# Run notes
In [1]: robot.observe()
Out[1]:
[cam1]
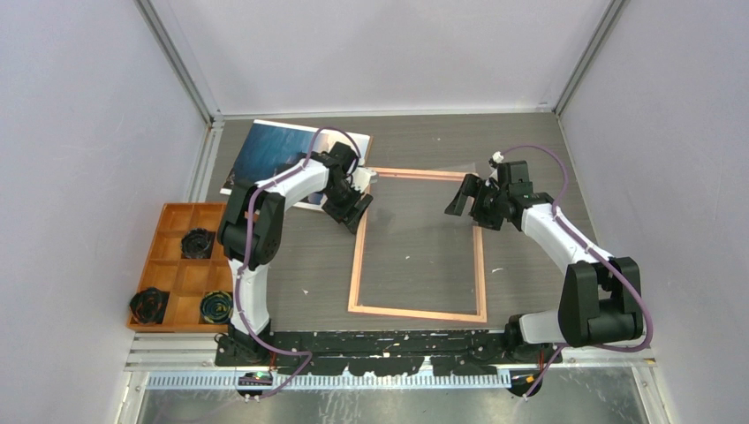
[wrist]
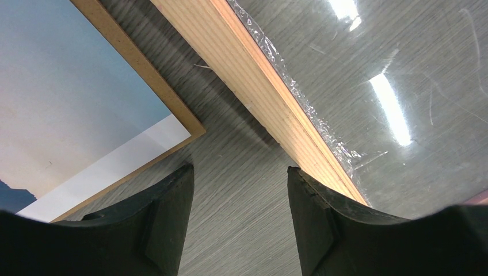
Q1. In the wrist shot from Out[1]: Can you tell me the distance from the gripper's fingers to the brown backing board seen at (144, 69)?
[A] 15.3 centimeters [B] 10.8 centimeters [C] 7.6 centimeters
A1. [C] 7.6 centimeters

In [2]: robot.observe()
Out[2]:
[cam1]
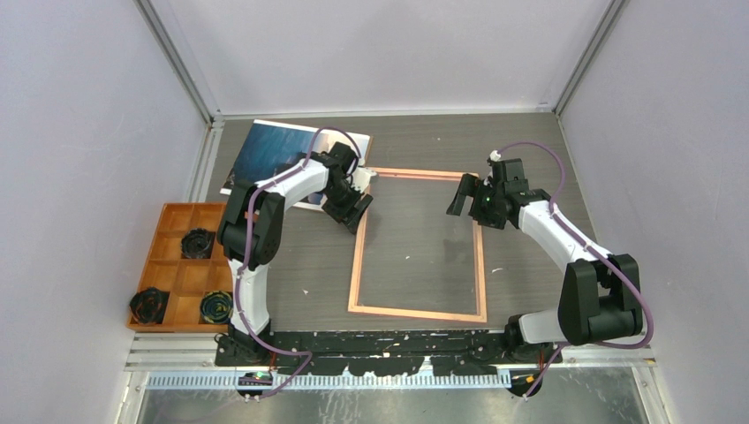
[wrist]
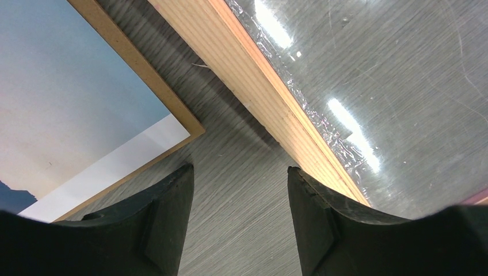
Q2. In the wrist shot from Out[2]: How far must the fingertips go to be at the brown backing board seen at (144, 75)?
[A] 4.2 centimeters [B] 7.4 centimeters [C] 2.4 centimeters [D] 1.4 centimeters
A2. [B] 7.4 centimeters

